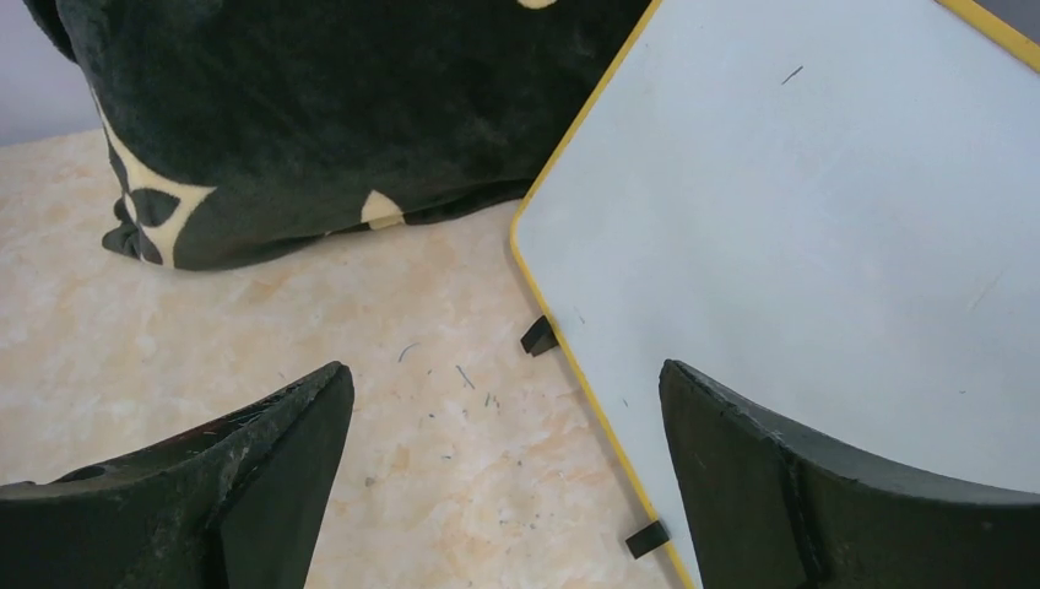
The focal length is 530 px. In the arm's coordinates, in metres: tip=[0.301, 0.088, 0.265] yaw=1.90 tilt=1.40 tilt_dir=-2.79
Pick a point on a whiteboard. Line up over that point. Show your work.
Whiteboard: at (778, 221)
Where the gripper would land: (554, 512)
Error right in the image ≈ 0.123 m
Error up in the image ≈ 0.105 m
Image right, in the arm's axes = (cos(yaw), sin(yaw)) = (cos(1.90), sin(1.90)) = (-0.323, 0.946)
Image up, in the arm's axes = (-sin(yaw), cos(yaw)) = (-0.946, -0.323)
Move = error right × image right + error up × image up = 0.123 × (-0.323, 0.946) + 0.105 × (-0.946, -0.323) = (-0.139, 0.082) m
Target = tip + move = (0.301, 0.088) + (-0.139, 0.082) = (0.162, 0.170) m
Distance to move = √((-0.139)² + 0.082²) = 0.161 m
Lined up before the move (within 0.02 m)? 0.161 ≥ 0.02, so no
